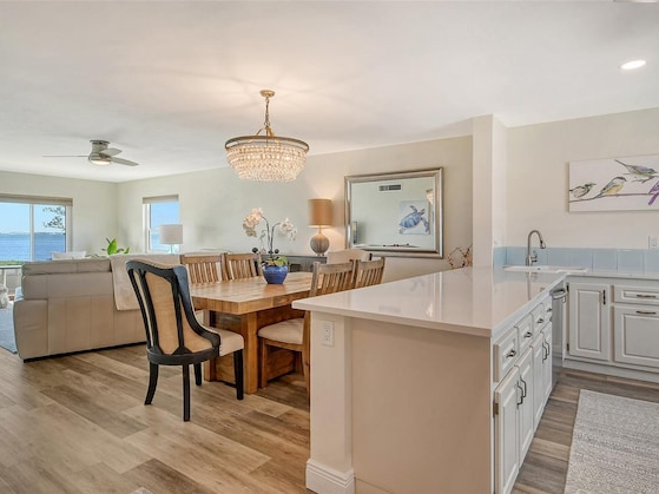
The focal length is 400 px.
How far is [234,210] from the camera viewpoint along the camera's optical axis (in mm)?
6718

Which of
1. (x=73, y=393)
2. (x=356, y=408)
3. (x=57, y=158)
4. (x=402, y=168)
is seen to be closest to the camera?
(x=356, y=408)

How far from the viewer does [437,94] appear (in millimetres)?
3296

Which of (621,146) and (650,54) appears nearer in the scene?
(650,54)

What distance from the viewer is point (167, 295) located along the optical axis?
8.11 feet

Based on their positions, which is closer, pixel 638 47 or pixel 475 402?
pixel 475 402

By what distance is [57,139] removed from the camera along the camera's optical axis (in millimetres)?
4775

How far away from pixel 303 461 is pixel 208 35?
7.86 feet

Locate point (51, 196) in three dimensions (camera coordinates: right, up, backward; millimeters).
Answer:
(-5377, 978, -7592)

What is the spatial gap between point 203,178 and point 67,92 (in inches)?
155

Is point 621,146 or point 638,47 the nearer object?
point 638,47

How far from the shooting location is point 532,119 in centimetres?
397

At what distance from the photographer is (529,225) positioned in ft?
13.8

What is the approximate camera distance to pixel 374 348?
1737mm

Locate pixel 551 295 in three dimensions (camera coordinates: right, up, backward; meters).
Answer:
(1.43, -0.31, -2.65)

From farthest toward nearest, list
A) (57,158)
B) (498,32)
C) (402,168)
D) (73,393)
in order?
(57,158)
(402,168)
(73,393)
(498,32)

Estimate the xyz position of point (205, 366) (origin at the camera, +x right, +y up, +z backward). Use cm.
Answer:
(-102, -98, -329)

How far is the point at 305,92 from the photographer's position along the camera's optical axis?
3226mm

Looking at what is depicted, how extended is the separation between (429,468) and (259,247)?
5058 mm

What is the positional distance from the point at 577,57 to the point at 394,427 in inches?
101

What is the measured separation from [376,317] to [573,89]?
9.02 feet

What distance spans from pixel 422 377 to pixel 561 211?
3.20 meters

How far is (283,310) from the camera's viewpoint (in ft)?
11.1
